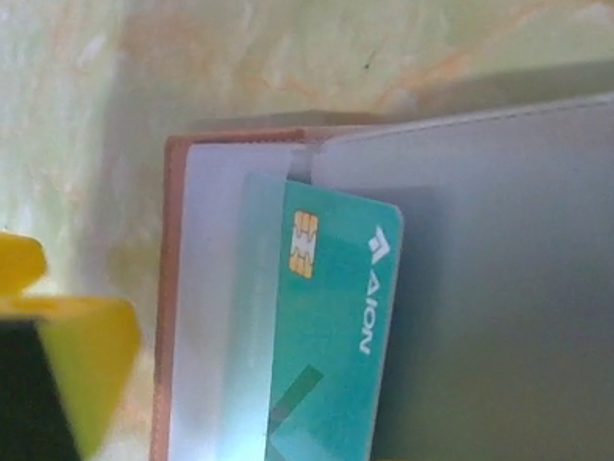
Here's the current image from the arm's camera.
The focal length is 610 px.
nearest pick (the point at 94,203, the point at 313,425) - The point at 313,425
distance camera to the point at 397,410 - 0.107 metres
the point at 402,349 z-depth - 0.106 metres
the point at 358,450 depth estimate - 0.104 metres
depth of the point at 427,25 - 0.109 metres
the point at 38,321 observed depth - 0.119 metres
